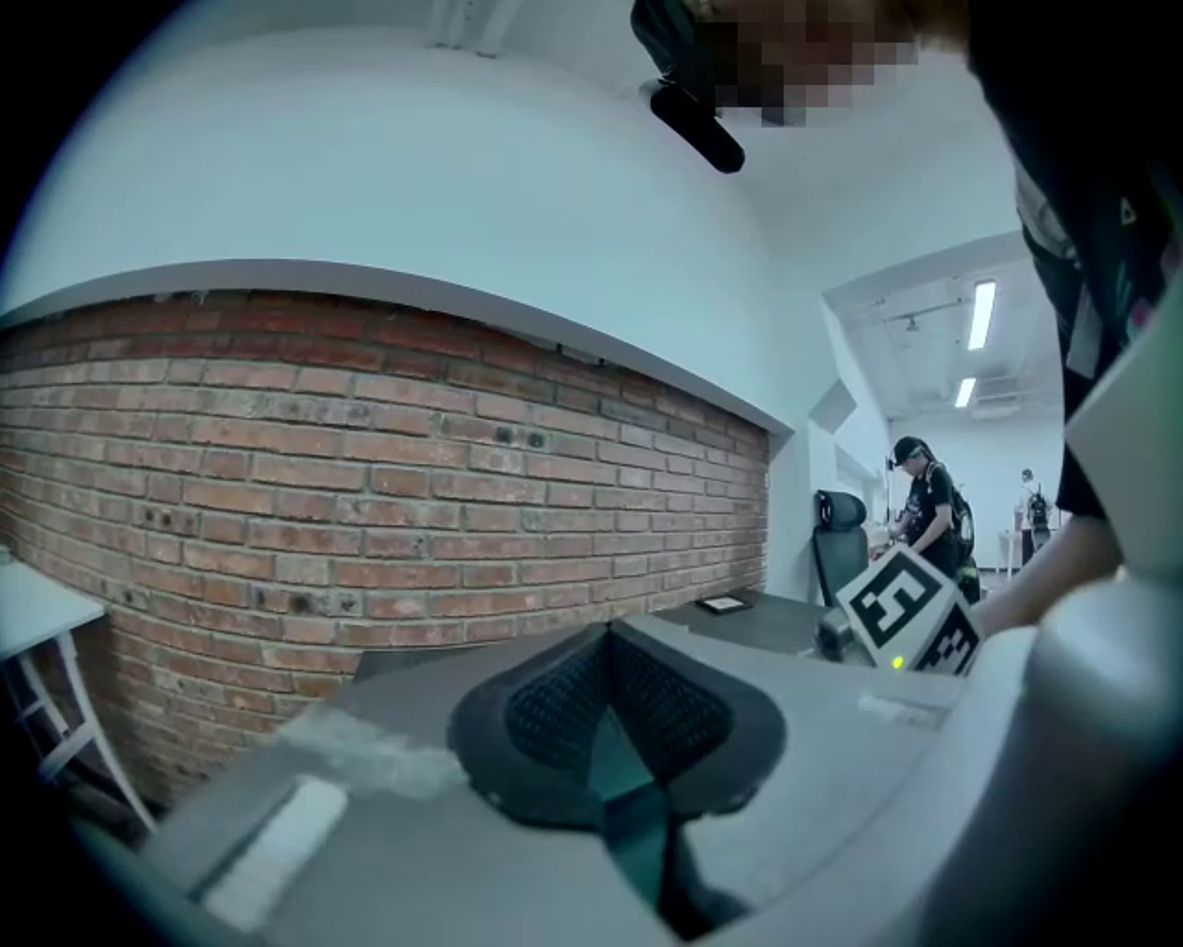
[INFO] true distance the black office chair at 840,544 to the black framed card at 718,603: 55 centimeters
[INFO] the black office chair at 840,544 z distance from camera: 81 centimeters
